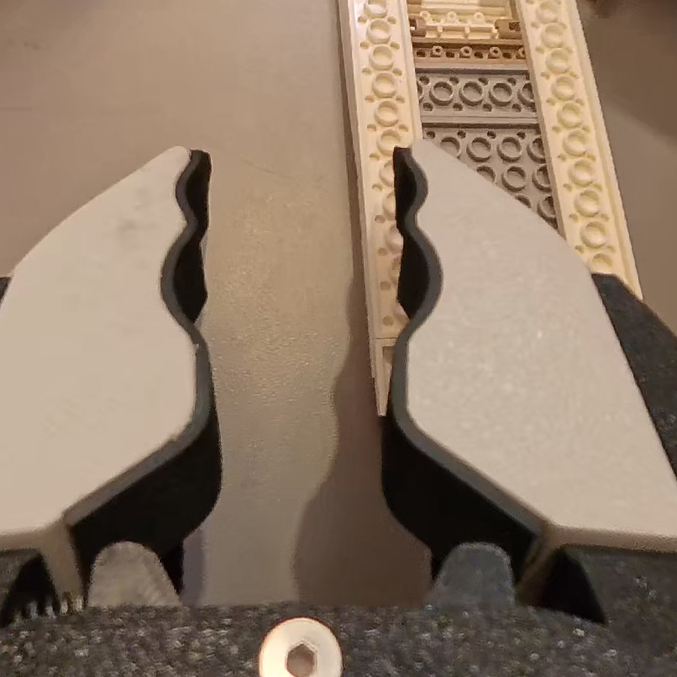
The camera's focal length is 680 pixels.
The depth at the spot at (328, 641) is 57 millimetres.
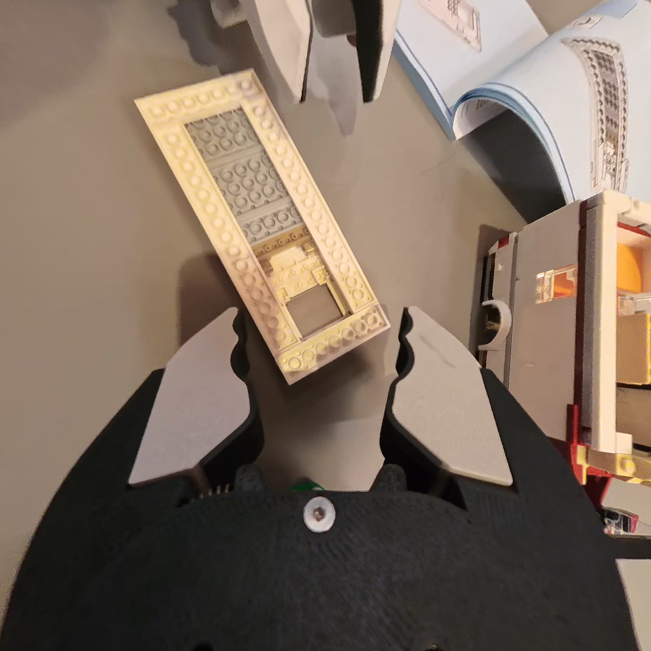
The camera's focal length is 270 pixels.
The depth at the spot at (237, 399) is 77 millimetres.
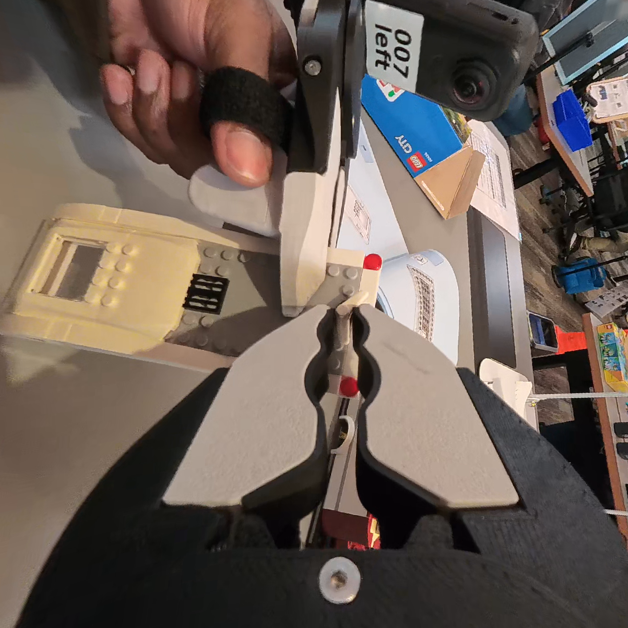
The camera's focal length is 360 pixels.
The depth at the spot at (261, 110) is 140 millimetres.
